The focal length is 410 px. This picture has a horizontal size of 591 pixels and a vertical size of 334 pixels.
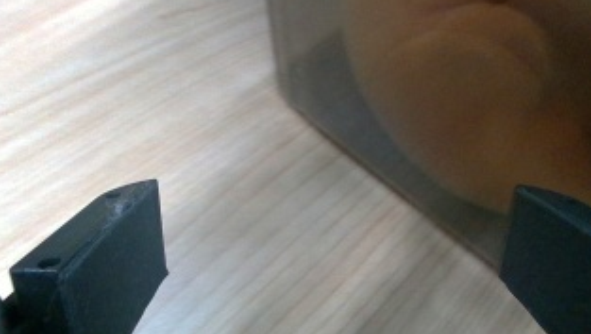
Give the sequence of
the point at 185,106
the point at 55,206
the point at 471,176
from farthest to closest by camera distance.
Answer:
the point at 185,106, the point at 55,206, the point at 471,176

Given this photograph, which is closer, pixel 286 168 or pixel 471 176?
pixel 471 176

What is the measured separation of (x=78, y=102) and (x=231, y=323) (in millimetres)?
117

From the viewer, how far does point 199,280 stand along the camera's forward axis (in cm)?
13.7

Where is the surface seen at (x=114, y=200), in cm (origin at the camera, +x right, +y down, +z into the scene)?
(-3.6, 0.7, 8.2)

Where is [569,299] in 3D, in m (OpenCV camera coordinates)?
(0.051, 0.025, 0.075)

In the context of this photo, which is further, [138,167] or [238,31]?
[238,31]

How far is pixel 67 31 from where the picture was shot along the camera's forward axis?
20.2 cm

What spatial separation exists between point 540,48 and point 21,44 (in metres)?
0.214

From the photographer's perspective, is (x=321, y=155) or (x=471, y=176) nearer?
(x=471, y=176)

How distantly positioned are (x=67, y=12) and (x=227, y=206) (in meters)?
0.141

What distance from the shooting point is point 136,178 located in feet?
0.517

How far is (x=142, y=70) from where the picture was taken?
189mm

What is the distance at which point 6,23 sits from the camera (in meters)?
0.203

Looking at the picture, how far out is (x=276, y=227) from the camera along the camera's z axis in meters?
0.148

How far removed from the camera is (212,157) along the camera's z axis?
0.164m

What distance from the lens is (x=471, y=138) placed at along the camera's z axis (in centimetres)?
11.9

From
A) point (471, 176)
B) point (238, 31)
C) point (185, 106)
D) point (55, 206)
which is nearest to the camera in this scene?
point (471, 176)

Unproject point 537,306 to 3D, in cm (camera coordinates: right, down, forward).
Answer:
(5.0, 2.9, 8.3)

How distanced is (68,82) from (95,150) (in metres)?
0.042

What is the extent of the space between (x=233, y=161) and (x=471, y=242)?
0.094 meters

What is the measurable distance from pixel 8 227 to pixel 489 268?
0.172 m

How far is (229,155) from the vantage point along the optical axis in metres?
0.164
